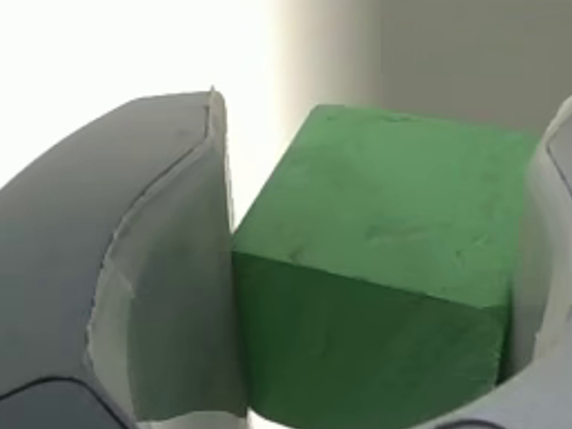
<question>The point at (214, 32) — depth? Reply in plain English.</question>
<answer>The point at (214, 32) is at a depth of 197 millimetres.</answer>
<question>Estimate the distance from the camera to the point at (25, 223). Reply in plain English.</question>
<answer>Along the camera's viewing axis, the point at (25, 223) is 91 millimetres out.</answer>
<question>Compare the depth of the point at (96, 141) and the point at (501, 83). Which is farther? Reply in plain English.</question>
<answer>Between the point at (501, 83) and the point at (96, 141), the one that lies farther from the camera is the point at (501, 83).</answer>
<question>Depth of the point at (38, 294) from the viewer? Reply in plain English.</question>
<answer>The point at (38, 294) appears at a camera distance of 82 millimetres.</answer>
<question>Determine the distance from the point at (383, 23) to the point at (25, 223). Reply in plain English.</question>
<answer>The real-world distance between the point at (383, 23) and the point at (25, 223) is approximately 110 millimetres.</answer>
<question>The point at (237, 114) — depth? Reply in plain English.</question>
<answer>Along the camera's viewing axis, the point at (237, 114) is 210 millimetres out.</answer>
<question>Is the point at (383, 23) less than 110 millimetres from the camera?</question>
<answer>No.</answer>
